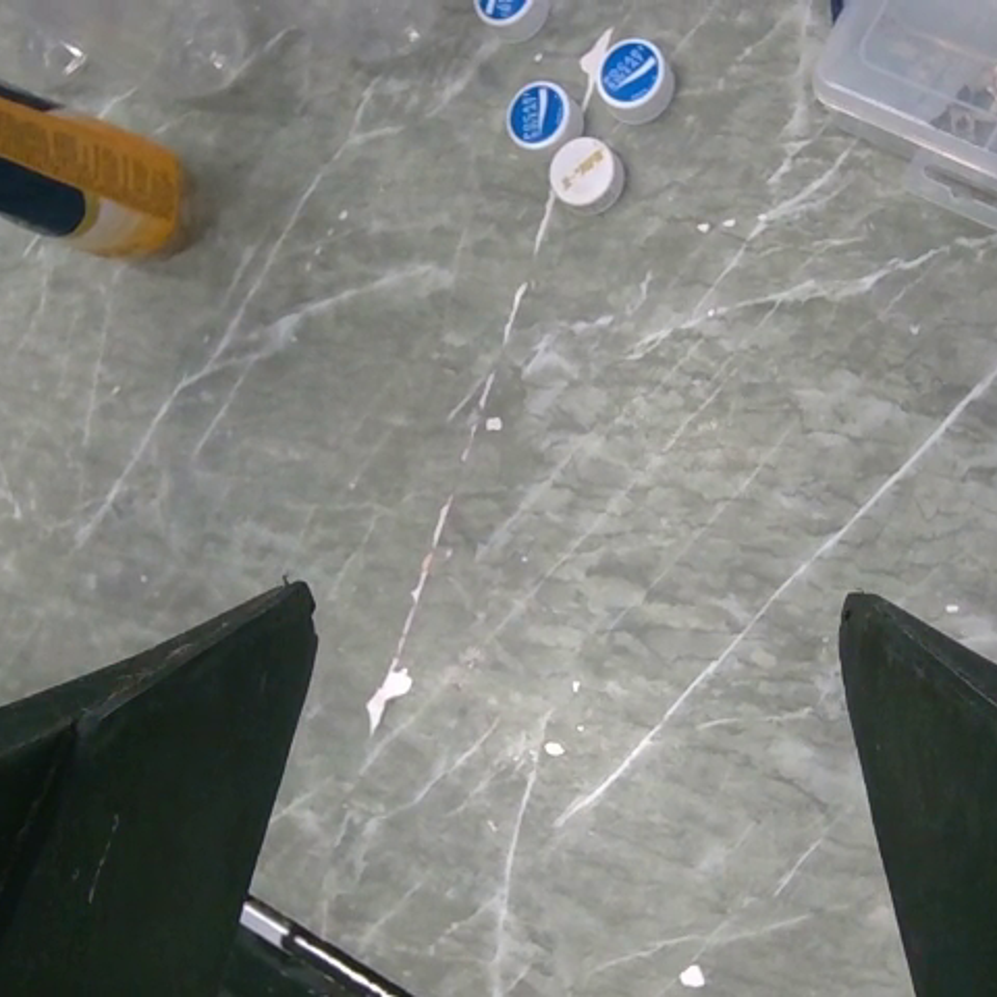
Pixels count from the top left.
Depth-wise, along the approach, the blue cap at [636, 61] lies in front of the fingers by 290 mm.
The white bottle cap at [586, 165] is at a depth of 375 mm.
With the gripper as reference, the blue cap at [636, 61] sits to the right.
